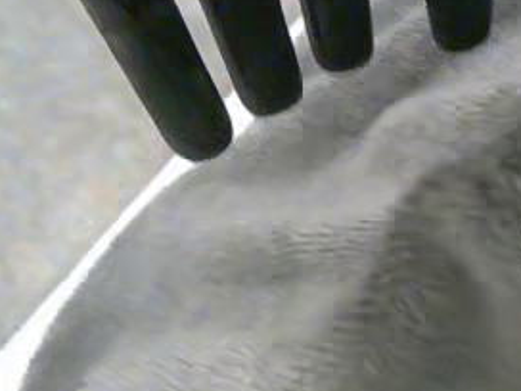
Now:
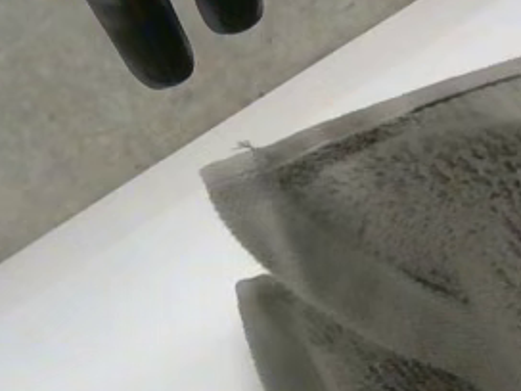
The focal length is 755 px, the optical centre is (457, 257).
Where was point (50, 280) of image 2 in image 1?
out of view
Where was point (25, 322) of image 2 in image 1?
out of view
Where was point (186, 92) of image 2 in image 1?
out of view
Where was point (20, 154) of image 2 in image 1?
out of view
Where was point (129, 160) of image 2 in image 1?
out of view
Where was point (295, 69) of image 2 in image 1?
[44, 295]
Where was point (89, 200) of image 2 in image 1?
out of view
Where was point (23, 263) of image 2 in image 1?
out of view
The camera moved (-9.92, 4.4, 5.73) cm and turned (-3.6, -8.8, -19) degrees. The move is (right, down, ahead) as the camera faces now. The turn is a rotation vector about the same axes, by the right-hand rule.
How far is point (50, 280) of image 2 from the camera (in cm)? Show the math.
Same point in image 1: out of view, so can't triangulate
Depth ≈ 44.8 cm
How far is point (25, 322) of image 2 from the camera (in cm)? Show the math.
Same point in image 1: out of view, so can't triangulate
Depth ≈ 40.3 cm
